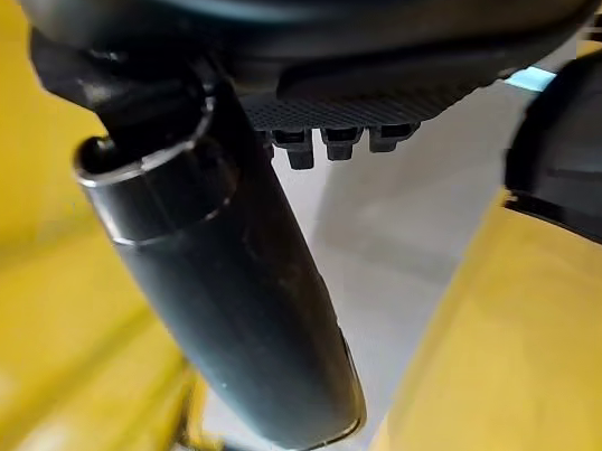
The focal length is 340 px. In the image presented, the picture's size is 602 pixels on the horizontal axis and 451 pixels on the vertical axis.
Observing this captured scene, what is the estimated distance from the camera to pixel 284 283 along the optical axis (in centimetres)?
6.3

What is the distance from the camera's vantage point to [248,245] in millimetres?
55

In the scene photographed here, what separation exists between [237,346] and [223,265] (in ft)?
0.057

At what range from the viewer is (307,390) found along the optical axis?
72 mm

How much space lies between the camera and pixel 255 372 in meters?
0.065

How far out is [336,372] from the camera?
0.077 m

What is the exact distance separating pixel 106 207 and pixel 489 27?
6.6 centimetres

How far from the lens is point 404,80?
0.208 feet

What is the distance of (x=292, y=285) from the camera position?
6.5 cm

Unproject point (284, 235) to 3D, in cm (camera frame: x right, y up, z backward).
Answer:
(-0.3, -0.2, -6.5)

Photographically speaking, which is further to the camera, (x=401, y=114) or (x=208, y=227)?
(x=401, y=114)

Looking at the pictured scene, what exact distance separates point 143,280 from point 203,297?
0.013 m

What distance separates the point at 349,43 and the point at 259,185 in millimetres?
28

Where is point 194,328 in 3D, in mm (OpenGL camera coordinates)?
(-20, -19, -61)

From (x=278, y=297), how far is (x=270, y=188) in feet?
0.067

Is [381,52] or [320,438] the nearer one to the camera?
[381,52]

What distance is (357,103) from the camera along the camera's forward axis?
0.071 meters

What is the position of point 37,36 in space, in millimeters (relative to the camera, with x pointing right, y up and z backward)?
(-43, 31, -58)

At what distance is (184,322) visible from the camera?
6.2 cm

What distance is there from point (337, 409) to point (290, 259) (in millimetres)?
42

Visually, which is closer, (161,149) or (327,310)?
(161,149)
